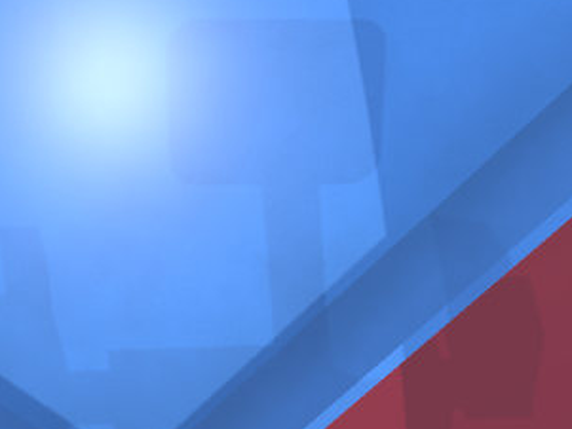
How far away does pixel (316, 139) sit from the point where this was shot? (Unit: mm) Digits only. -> 256
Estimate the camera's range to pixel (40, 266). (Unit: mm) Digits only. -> 262
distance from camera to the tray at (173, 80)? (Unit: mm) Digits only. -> 242
